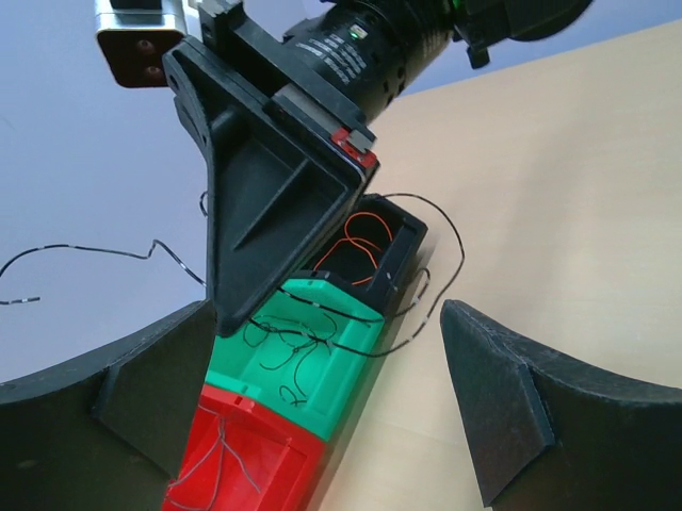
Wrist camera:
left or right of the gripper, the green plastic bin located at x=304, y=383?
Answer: Left.
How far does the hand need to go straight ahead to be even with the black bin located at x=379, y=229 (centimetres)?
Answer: 24.6 centimetres.
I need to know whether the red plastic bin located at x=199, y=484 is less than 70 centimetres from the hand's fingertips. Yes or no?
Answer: Yes.
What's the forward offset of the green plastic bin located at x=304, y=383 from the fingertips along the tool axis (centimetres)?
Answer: 8.4 centimetres.
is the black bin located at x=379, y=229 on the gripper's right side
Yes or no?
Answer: Yes.
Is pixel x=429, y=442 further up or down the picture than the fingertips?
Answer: Down.
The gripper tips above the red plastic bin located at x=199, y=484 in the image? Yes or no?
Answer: Yes.
